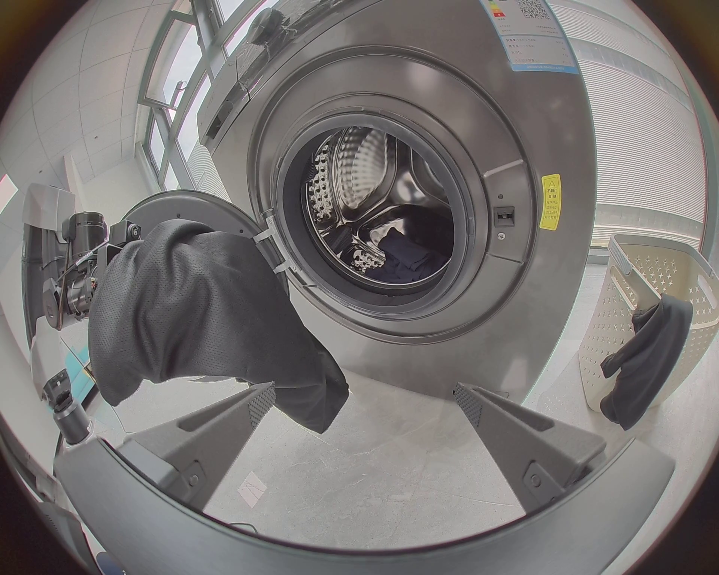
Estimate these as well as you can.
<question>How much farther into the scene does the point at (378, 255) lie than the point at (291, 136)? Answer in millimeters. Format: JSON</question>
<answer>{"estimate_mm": 412}</answer>
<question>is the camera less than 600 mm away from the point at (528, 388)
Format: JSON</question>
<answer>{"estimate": true}</answer>
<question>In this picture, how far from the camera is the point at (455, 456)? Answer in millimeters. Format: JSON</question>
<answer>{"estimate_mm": 317}</answer>
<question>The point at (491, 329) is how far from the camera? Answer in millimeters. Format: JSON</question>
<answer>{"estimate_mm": 251}</answer>
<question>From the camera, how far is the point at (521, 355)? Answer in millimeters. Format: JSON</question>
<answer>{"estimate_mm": 245}</answer>
